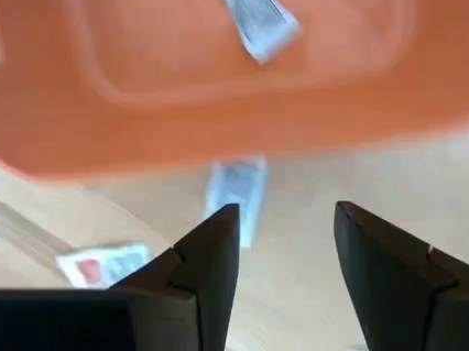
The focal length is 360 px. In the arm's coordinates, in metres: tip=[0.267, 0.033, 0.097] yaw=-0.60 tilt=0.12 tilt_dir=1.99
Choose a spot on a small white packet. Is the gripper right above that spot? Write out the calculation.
Small white packet: pixel (265, 22)
Going straight down, the gripper lands at: (288, 136)
Error right in the picture ≈ -0.013 m
Error up in the picture ≈ 0.061 m
Picture right, in the arm's axes = (cos(yaw), sin(yaw)) = (cos(-0.60), sin(-0.60)) = (0.825, -0.565)
Picture up, in the arm's axes = (-sin(yaw), cos(yaw)) = (0.565, 0.825)
Move = error right × picture right + error up × picture up = -0.013 × (0.825, -0.565) + 0.061 × (0.565, 0.825) = (0.024, 0.058) m
Target = tip + move = (0.267, 0.033) + (0.024, 0.058) = (0.291, 0.091) m
Length of the move = √(0.024² + 0.058²) = 0.063 m
Lined up (within 0.02 m)? 0.063 ≥ 0.02, so no
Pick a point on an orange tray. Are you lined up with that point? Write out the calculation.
Orange tray: pixel (126, 87)
Going straight down, the gripper lands at: (288, 136)
Error right in the picture ≈ -0.091 m
Error up in the picture ≈ 0.027 m
Picture right, in the arm's axes = (cos(yaw), sin(yaw)) = (cos(-0.60), sin(-0.60)) = (0.825, -0.565)
Picture up, in the arm's axes = (-sin(yaw), cos(yaw)) = (0.565, 0.825)
Move = error right × picture right + error up × picture up = -0.091 × (0.825, -0.565) + 0.027 × (0.565, 0.825) = (-0.060, 0.074) m
Target = tip + move = (0.267, 0.033) + (-0.060, 0.074) = (0.207, 0.107) m
Length of the move = √((-0.060)² + 0.074²) = 0.095 m
Lined up (within 0.02 m)? 0.095 ≥ 0.02, so no
